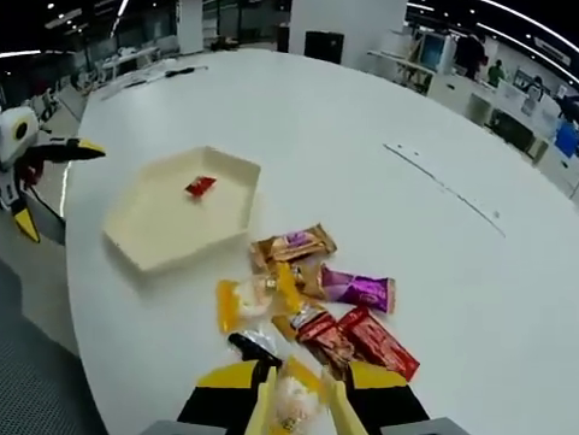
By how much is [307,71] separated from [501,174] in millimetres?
814

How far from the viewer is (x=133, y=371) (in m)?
0.169

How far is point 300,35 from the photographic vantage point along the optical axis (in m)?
2.621

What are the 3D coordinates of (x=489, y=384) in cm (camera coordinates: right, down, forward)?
(20.3, 16.2, 15.4)

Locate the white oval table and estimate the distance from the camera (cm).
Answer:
(490,270), 26.0 cm

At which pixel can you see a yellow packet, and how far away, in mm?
(291,413), 140 mm

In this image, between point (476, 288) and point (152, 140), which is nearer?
point (476, 288)

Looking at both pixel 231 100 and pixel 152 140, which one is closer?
pixel 152 140

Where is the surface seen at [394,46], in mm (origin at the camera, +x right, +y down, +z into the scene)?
(988, -1758, 1966)

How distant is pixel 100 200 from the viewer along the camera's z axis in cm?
34.0

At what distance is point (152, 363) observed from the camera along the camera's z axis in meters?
0.178

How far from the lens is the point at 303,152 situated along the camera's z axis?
430 millimetres

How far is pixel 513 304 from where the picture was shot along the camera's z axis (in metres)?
0.220

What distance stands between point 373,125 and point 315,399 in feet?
1.819

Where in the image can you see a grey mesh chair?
(21, 366)

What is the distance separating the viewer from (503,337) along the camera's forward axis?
0.189 m

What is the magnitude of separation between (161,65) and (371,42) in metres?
2.253

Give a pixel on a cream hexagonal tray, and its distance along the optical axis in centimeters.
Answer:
[165,216], 30.5 centimeters

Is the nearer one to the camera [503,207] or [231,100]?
[503,207]

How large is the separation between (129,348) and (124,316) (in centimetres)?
3.7

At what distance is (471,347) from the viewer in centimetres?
18.8
